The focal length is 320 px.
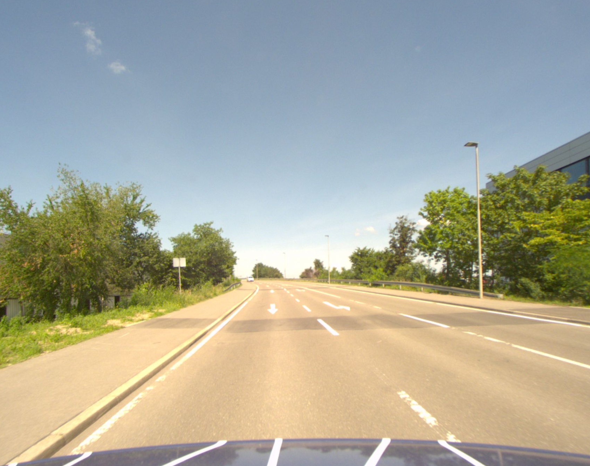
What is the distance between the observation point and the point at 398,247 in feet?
113

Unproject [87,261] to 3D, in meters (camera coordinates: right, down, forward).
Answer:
(-8.62, 1.21, 12.74)

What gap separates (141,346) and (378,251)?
42429 mm

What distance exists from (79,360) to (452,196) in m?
23.9

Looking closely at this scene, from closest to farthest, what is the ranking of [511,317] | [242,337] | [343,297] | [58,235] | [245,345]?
[245,345], [242,337], [511,317], [58,235], [343,297]

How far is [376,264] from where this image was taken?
4258 cm

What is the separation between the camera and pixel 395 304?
17660 millimetres

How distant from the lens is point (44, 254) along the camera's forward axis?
1208 centimetres

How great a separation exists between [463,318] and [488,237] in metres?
11.3

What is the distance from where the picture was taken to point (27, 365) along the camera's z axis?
5.33 metres

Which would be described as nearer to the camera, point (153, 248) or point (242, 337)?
point (242, 337)

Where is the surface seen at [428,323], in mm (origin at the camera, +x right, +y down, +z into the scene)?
(4397, 3036, 10452)

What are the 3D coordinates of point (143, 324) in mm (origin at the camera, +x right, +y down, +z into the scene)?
(-5342, 3221, 10565)

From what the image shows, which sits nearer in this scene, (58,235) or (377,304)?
(58,235)

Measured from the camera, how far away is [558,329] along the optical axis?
881cm

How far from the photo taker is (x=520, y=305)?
14.2 m

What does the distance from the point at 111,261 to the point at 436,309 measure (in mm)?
15630

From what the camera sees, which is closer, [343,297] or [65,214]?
[65,214]

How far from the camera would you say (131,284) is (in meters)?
17.4

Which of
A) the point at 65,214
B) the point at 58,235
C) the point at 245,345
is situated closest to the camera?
the point at 245,345

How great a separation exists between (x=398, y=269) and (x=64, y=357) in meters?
29.7

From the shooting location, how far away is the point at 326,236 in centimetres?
5409

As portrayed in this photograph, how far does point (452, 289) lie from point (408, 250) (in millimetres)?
13044
